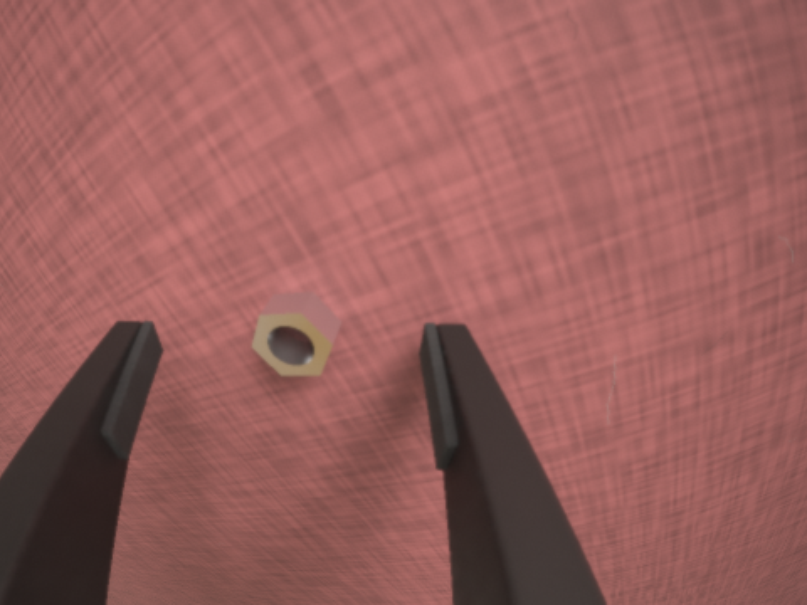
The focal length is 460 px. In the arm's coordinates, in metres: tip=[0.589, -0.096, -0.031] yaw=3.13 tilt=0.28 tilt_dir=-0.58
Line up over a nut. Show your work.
Nut: at (291, 348)
Where the gripper would land: (303, 305)
Offset right in the picture ≈ -0.003 m
Offset up in the picture ≈ -0.010 m
Picture right, in the arm's axes = (cos(yaw), sin(yaw)) = (cos(3.13), sin(3.13)) = (-1.000, 0.012)
Picture up, in the arm's axes = (-sin(yaw), cos(yaw)) = (-0.012, -1.000)
Move = offset right × picture right + offset up × picture up = -0.003 × (-1.000, 0.012) + (-0.010) × (-0.012, -1.000) = (0.003, 0.010) m
Target = tip + move = (0.589, -0.096) + (0.003, 0.010) = (0.592, -0.086) m
Distance to move = √(0.003² + 0.010²) = 0.010 m
Lined up already (within 0.02 m)? 0.010 < 0.02, so yes
